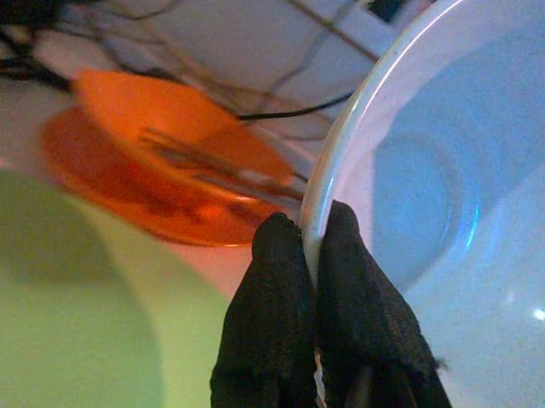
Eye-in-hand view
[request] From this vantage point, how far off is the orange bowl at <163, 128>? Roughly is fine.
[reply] 34 cm
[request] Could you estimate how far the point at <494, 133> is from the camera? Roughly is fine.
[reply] 13 cm
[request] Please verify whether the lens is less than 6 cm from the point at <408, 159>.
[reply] No
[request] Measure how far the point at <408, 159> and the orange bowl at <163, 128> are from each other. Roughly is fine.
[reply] 28 cm
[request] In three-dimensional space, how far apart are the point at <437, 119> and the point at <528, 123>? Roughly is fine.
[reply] 4 cm
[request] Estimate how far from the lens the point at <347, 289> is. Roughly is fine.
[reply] 7 cm
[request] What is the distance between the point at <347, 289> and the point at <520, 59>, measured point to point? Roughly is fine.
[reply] 11 cm
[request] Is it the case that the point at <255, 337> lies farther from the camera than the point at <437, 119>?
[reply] No
